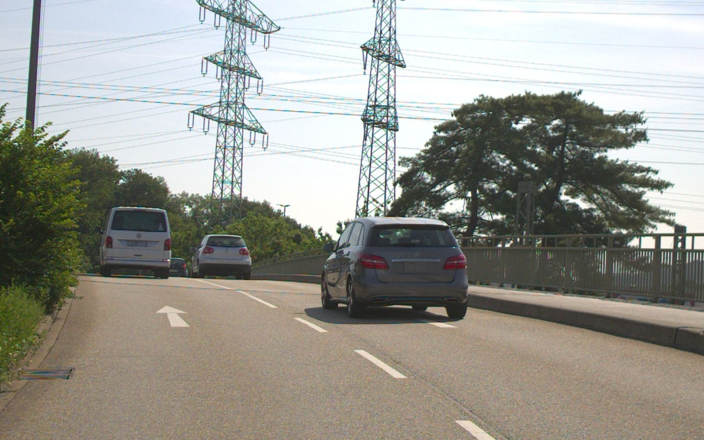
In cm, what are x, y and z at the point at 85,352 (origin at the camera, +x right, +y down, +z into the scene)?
(-293, 144, 1701)

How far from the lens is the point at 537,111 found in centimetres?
6575

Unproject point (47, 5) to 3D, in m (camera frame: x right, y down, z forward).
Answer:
(-6.29, -4.40, 31.99)

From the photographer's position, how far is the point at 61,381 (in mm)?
14297

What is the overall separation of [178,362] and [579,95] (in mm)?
50480

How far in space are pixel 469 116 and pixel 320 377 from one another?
51.1 meters

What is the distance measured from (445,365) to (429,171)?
50137 millimetres

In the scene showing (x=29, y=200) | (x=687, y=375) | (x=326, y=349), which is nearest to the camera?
(x=687, y=375)

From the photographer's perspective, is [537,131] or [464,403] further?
[537,131]

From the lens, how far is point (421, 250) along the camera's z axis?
22.2 metres

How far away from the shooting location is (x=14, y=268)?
2089cm

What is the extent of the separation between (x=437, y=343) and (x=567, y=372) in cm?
362

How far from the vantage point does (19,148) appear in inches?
853

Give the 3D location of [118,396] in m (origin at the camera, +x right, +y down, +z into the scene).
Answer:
(-1.95, 1.46, 12.96)

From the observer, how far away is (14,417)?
11741mm

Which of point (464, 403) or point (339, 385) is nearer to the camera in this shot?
point (464, 403)

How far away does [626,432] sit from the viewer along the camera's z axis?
36.0 ft

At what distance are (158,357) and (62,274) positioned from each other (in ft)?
18.1

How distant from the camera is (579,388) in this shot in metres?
13.7

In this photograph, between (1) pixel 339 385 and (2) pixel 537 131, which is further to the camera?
(2) pixel 537 131

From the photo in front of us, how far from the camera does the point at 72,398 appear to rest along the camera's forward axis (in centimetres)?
1291

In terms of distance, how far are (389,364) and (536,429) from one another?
487 centimetres

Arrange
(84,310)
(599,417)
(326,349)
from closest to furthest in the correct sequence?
(599,417) < (326,349) < (84,310)
